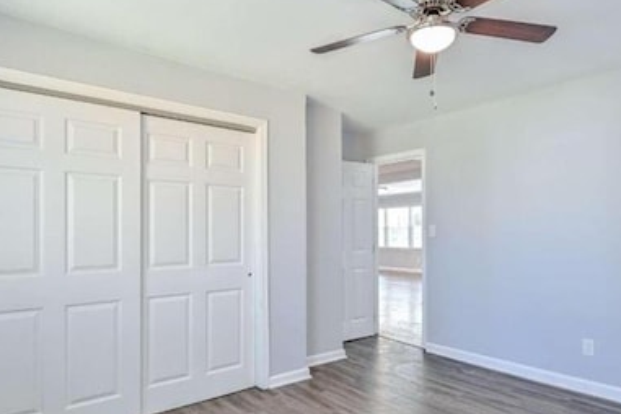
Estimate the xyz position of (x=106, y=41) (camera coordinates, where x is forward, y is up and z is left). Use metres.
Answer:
(2.95, 1.03, 1.26)

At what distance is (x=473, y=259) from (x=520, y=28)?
2.60m

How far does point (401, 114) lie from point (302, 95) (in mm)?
1230

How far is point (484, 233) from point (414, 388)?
5.14 feet

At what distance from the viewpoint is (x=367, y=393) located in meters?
3.41

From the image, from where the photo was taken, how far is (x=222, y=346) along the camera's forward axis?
11.4ft

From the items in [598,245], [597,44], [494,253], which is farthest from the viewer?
[494,253]

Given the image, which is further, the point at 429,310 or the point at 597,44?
the point at 429,310

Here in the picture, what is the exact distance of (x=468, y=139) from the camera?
427 centimetres

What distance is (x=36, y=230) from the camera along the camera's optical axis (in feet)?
9.01

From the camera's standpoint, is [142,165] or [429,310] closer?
[142,165]

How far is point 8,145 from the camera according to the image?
2.69 metres

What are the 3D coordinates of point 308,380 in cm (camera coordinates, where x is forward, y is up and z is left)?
(373, -146, 0)

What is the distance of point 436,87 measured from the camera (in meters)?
3.66

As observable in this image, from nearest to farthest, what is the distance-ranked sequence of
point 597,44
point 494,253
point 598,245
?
point 597,44
point 598,245
point 494,253

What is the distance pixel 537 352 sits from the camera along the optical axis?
142 inches

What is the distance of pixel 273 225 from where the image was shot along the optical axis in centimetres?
369

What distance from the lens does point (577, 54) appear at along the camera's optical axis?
2935 millimetres

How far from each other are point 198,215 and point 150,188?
0.39 meters

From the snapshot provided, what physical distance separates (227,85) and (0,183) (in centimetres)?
159

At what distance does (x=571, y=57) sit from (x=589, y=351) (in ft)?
7.23

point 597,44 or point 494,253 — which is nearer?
point 597,44

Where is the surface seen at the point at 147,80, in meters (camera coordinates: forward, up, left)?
(3.13, 0.84, 1.08)
